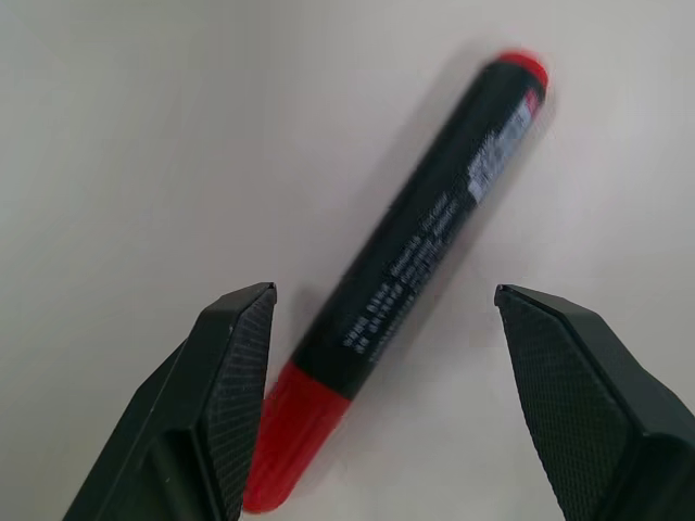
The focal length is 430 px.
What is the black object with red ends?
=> A marker pen
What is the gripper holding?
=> Nothing, its jaws are open
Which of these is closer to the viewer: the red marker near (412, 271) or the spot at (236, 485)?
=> The spot at (236, 485)
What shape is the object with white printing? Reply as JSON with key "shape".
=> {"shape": "cylinder"}
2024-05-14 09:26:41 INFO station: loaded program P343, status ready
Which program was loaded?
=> P343
